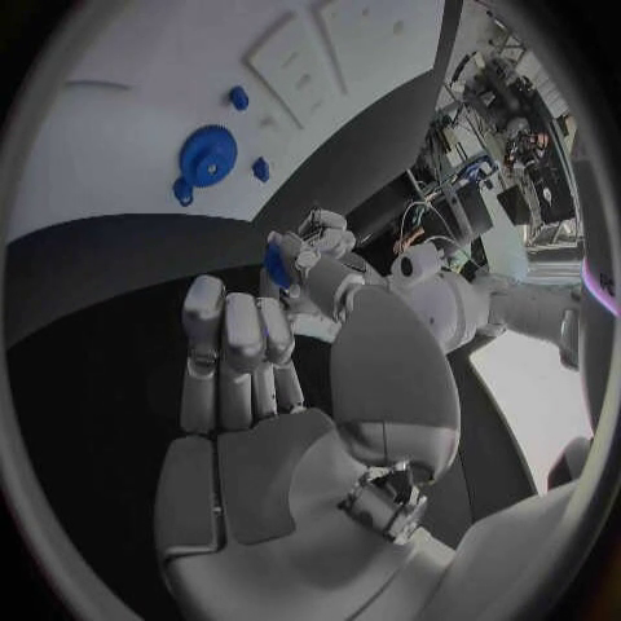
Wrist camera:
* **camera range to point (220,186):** 18.9 cm
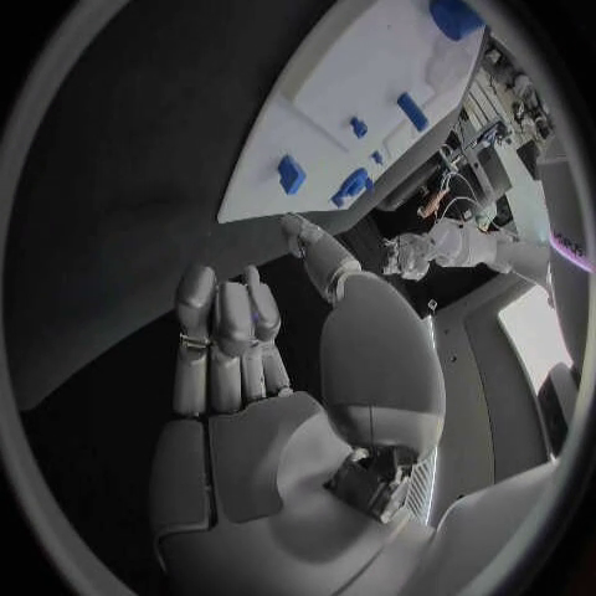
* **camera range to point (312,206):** 27.6 cm
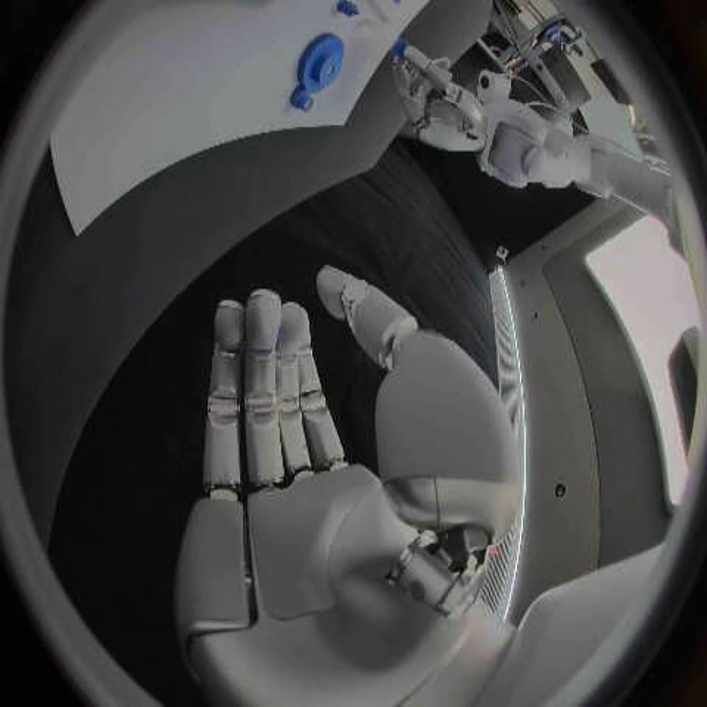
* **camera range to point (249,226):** 28.6 cm
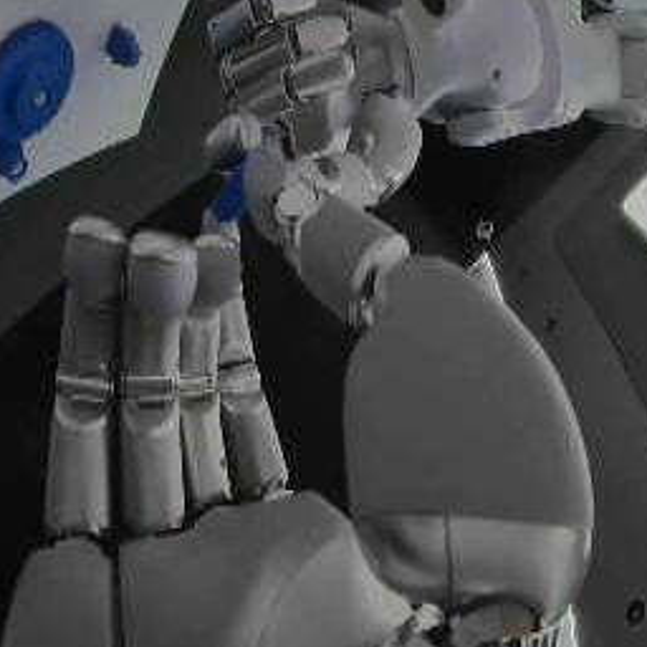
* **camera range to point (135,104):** 25.3 cm
